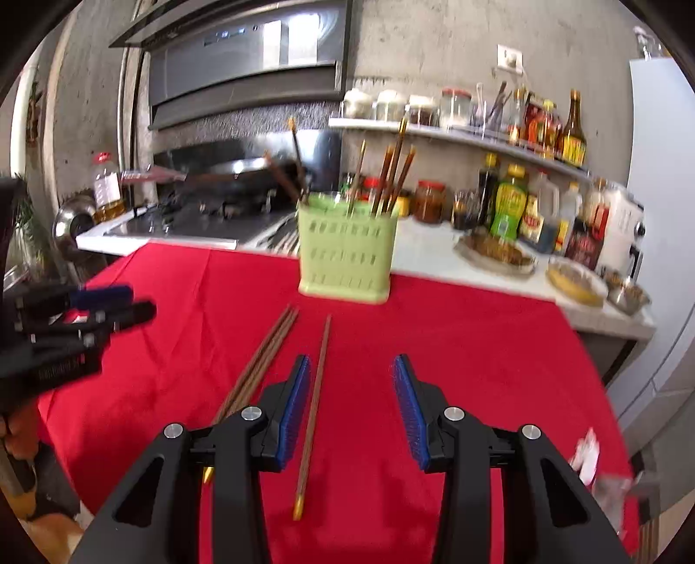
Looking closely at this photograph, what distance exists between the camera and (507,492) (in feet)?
0.172

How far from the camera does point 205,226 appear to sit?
654mm

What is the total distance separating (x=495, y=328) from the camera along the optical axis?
1.174 feet

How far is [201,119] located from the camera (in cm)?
78.1

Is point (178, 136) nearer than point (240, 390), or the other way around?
point (240, 390)

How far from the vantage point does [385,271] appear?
1.264ft

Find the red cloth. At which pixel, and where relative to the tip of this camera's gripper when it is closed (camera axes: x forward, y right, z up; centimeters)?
(456, 347), offset (19.6, 13.7, -3.1)

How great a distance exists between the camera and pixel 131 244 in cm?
60.3

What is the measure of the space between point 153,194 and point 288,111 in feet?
2.764

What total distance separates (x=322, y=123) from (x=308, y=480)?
91.0 centimetres

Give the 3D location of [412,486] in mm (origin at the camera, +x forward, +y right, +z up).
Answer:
(179, 52, -160)

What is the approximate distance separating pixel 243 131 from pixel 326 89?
1.163 ft

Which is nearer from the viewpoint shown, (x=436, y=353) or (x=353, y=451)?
(x=353, y=451)

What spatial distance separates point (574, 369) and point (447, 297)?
0.246 metres

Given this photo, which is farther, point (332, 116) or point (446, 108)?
point (332, 116)

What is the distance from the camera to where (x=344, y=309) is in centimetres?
38.3

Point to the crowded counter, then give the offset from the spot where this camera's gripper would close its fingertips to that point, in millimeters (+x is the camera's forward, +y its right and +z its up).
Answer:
(435, 256), offset (447, 188, 125)

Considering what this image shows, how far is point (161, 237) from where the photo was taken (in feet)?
1.958

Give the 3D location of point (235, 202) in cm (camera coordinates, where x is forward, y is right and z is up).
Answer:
(68.1, -32.9, 26.6)

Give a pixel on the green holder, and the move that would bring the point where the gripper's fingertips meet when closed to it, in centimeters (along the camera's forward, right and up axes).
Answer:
(348, 256), offset (24.5, -0.5, 9.2)
